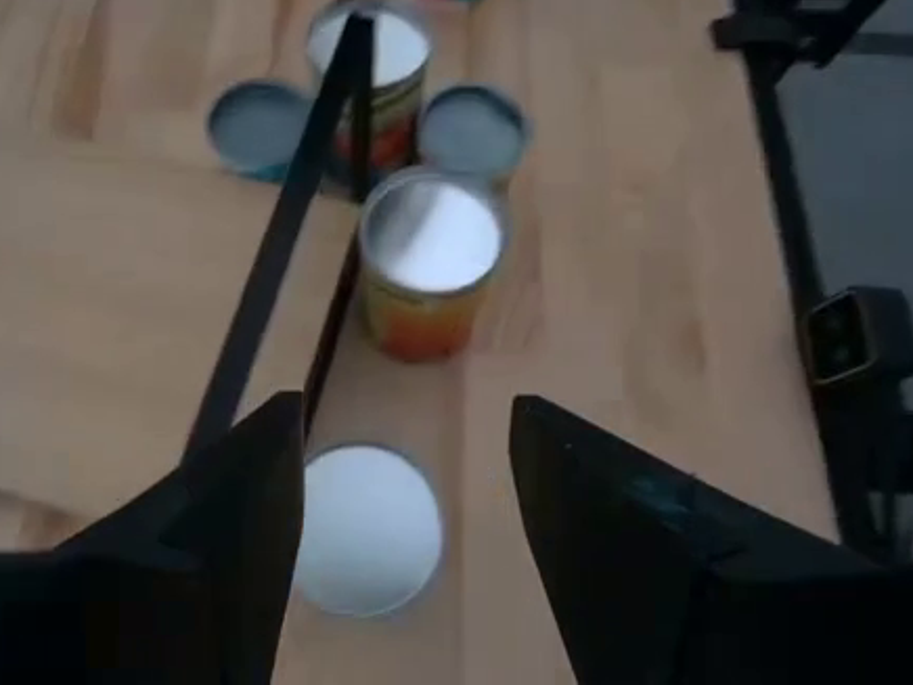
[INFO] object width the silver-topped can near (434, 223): 61 mm
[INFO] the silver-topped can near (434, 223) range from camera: 320 mm
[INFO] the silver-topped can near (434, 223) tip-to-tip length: 105 mm
